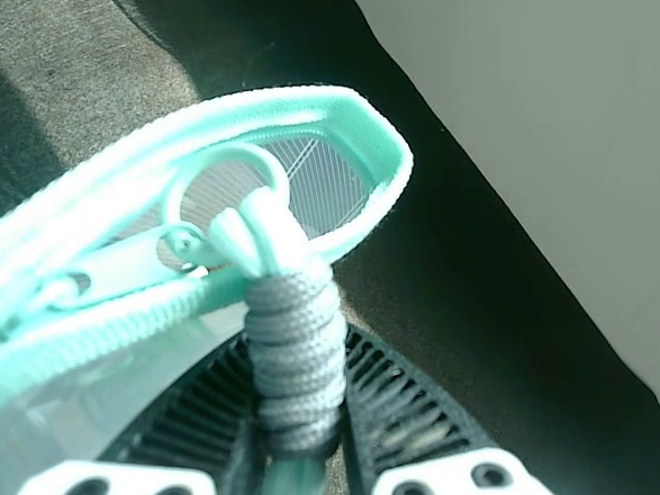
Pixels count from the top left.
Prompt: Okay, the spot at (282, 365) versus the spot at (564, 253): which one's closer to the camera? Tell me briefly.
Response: The closer one is the spot at (282, 365).

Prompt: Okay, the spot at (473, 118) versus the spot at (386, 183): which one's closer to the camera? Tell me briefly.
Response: The closer one is the spot at (386, 183).

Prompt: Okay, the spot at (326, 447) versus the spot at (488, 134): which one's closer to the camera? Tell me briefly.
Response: The closer one is the spot at (326, 447).

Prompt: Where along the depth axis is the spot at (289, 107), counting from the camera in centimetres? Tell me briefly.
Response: 11.0 cm, roughly.

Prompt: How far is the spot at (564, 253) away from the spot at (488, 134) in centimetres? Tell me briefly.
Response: It's about 11.5 cm.

